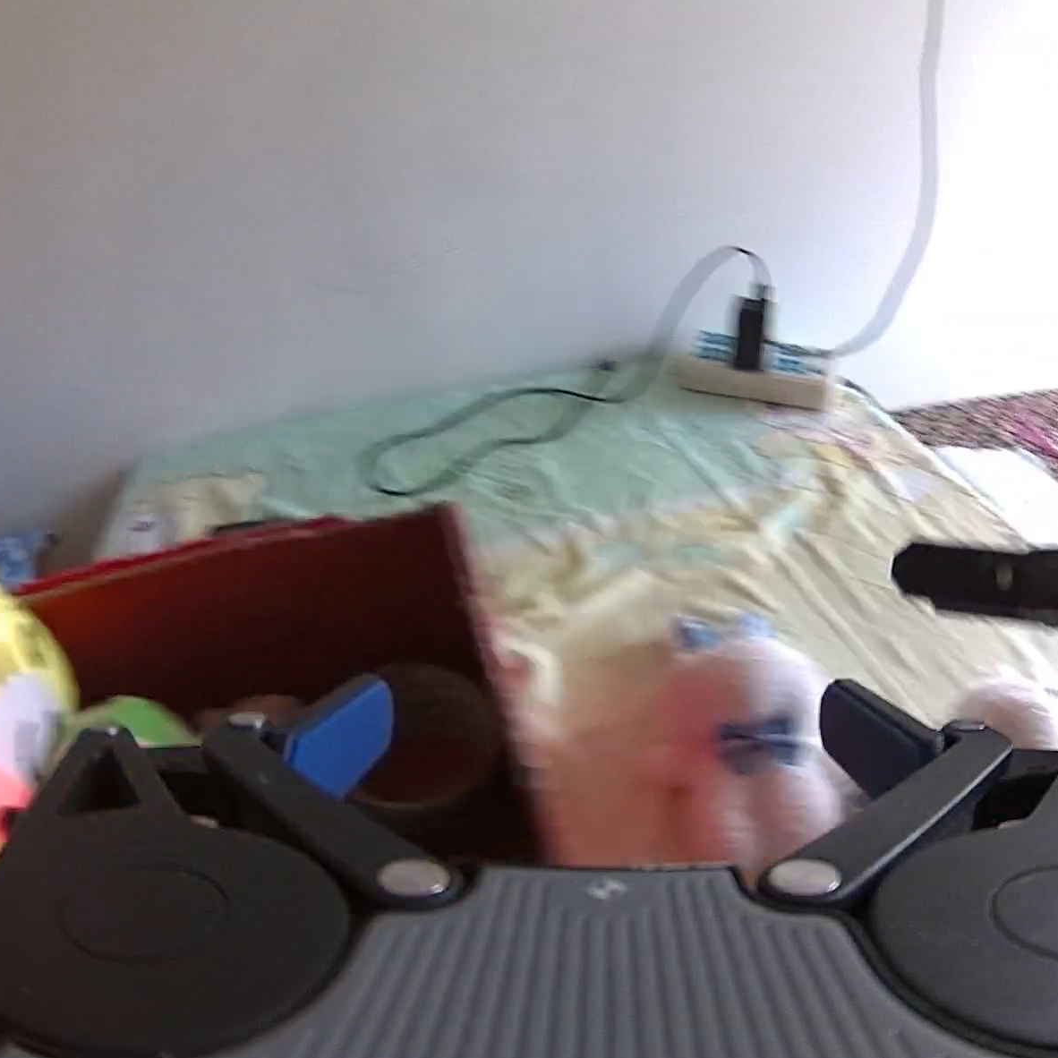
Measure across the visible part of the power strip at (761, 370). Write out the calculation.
Real span ≈ 16.2 cm
Edges: (676, 356), (834, 383)
Apparent span = sqrt((834 - 676)^2 + (383 - 356)^2) = 160 px
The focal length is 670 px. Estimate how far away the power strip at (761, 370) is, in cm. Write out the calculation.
Distance = focal length * real span / apparent span = 670 * 16.2 / 160 = 67.8 cm
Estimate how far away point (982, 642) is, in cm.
39.2
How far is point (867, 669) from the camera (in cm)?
37.8
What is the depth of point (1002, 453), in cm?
82.2
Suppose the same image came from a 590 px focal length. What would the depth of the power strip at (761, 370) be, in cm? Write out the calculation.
Distance = focal length * real span / apparent span = 590 * 16.2 / 160 = 59.7 cm
